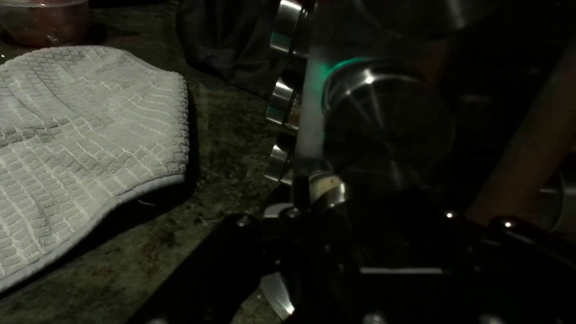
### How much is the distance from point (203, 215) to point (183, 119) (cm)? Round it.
13 centimeters

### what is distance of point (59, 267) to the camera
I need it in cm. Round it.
27 centimeters

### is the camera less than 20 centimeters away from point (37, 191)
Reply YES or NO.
NO

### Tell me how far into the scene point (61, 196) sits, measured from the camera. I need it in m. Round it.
0.32 meters

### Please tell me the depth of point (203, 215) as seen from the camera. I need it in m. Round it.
0.32 meters

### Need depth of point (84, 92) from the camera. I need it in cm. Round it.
47 centimeters

